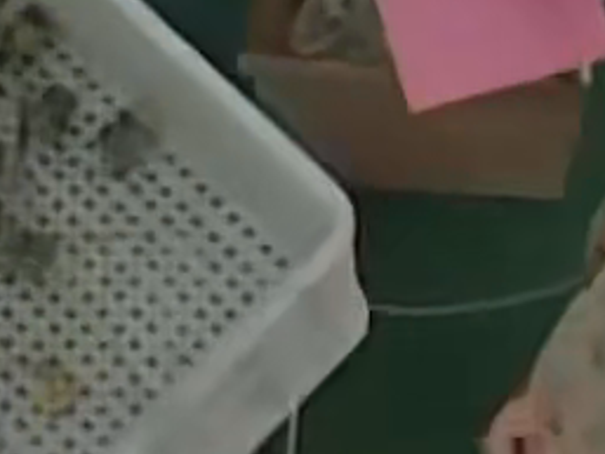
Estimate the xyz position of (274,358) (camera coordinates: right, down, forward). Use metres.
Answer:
(-0.022, 0.104, 1.261)

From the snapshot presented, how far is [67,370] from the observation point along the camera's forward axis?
1.377 metres

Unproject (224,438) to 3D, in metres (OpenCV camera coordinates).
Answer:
(-0.061, 0.168, 1.275)

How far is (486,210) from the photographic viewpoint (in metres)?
1.388

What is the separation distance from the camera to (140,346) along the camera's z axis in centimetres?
138.0

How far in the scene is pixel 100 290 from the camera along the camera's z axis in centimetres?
139.7

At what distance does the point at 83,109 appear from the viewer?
1.417m

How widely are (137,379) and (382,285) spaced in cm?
22.6

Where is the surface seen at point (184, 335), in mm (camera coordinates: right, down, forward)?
(-102, 93, 1381)

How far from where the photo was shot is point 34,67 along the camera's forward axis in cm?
142.4

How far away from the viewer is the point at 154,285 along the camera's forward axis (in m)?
1.396

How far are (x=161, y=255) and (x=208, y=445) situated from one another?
0.665 feet

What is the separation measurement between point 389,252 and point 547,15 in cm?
77.2

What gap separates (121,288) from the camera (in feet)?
4.583

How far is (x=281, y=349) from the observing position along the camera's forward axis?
1.258m
